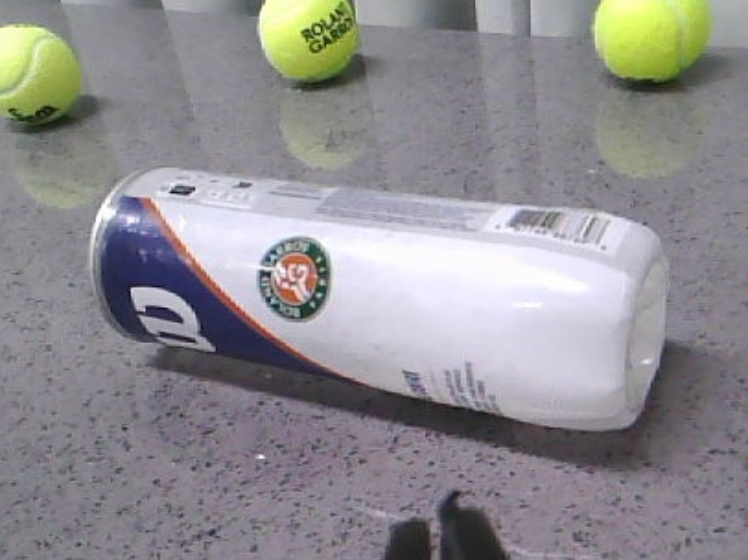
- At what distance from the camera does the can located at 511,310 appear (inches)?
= 11.1
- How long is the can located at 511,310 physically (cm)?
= 21.1
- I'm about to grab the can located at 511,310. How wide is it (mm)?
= 68
